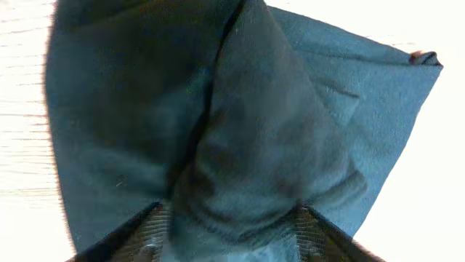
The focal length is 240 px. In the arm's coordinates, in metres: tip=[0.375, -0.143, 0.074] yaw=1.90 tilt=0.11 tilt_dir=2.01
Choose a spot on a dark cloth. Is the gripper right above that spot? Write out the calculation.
Dark cloth: pixel (233, 110)
Where the gripper would land: (226, 184)
Offset right in the picture ~ 0.005 m
Offset up in the picture ~ 0.031 m
Picture right, in the arm's axes = (cos(yaw), sin(yaw)) = (cos(1.90), sin(1.90)) = (-0.323, 0.946)
Picture up, in the arm's axes = (-sin(yaw), cos(yaw)) = (-0.946, -0.323)
Move = offset right * picture right + offset up * picture up = 0.005 * (-0.323, 0.946) + 0.031 * (-0.946, -0.323) = (-0.031, -0.005) m
New position = tip + move = (0.375, -0.143) + (-0.031, -0.005) = (0.344, -0.148) m
Length of the move = sqrt((-0.031)**2 + (-0.005)**2) = 0.031 m
Lined up (within 0.02 m)? 0.031 >= 0.02, so no
